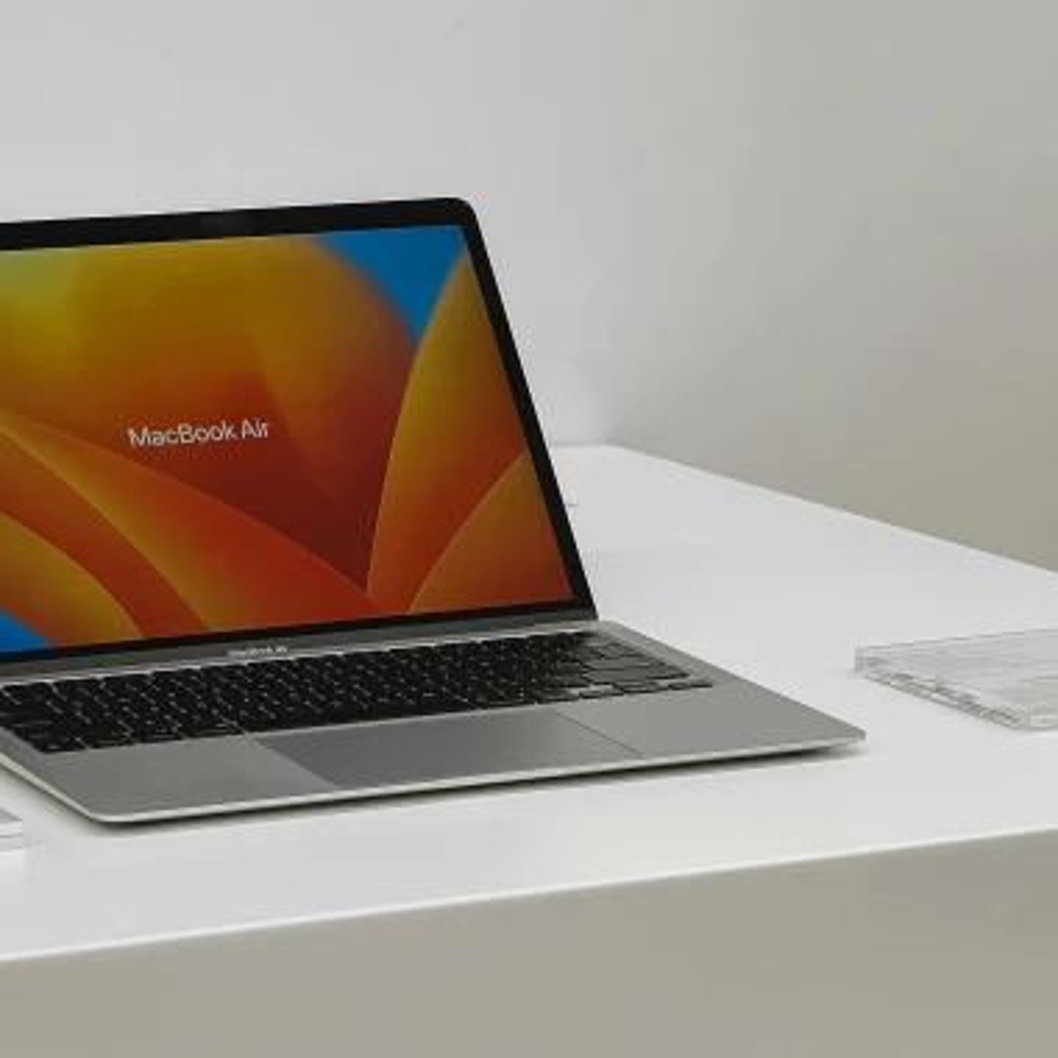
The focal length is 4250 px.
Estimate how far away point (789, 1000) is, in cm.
147.1
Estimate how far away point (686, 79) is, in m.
2.21
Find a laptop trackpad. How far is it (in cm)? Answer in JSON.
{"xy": [449, 750], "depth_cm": 156.2}
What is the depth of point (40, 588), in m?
1.68
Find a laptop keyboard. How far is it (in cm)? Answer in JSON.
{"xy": [324, 691], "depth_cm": 163.7}
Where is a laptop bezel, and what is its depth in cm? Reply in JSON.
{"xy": [154, 232], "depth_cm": 177.4}
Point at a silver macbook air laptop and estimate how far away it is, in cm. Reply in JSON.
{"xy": [235, 519], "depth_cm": 172.7}
